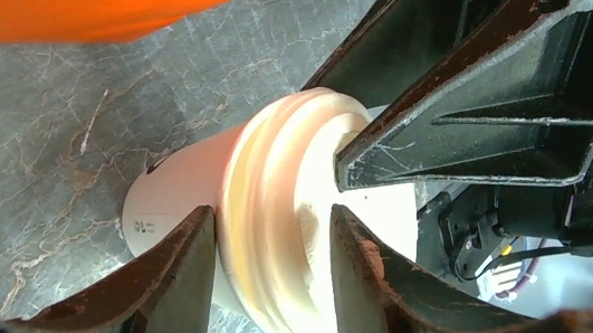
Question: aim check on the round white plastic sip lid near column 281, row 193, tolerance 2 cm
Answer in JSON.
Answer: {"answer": true}

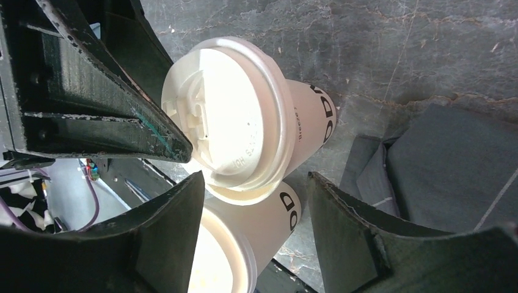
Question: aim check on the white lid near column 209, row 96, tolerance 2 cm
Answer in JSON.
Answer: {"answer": false}

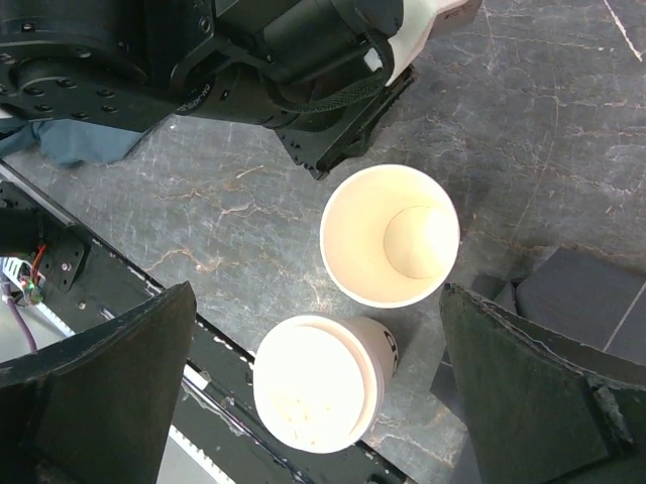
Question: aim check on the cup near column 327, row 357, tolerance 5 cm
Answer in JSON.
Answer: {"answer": false}

